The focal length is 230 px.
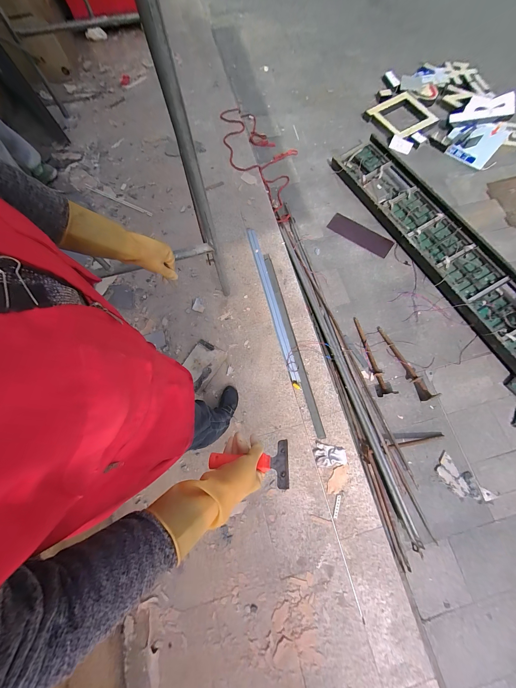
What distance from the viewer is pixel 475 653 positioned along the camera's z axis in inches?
48.07

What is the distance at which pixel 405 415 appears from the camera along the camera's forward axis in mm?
1518

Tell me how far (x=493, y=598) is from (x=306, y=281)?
6.964 feet

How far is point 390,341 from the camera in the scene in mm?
1630

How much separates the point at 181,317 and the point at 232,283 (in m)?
0.38

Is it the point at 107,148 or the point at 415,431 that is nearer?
the point at 415,431

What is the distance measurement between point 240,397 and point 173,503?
37.02 inches

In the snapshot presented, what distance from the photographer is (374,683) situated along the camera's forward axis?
3.186 ft

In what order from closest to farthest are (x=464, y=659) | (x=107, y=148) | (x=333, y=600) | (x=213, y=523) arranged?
(x=213, y=523)
(x=333, y=600)
(x=464, y=659)
(x=107, y=148)

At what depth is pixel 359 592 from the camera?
115.5 centimetres

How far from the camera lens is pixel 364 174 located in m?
2.00

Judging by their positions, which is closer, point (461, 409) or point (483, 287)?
point (461, 409)

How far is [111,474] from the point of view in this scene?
31.4 centimetres

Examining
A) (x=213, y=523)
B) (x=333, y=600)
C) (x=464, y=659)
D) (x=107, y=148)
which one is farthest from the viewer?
(x=107, y=148)

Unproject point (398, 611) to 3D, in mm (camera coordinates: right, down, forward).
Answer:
(680, 1297, 1137)

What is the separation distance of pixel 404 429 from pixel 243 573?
1.20 meters

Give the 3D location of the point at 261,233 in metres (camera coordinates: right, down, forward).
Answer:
(0.025, -0.825, 1.745)

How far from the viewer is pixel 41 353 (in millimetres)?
161

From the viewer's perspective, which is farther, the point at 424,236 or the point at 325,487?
the point at 424,236

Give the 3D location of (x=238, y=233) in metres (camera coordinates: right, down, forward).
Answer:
(-0.132, -0.762, 1.615)

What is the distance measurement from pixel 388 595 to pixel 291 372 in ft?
3.88

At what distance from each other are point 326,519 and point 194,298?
1386 millimetres

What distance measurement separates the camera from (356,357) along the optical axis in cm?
159.6
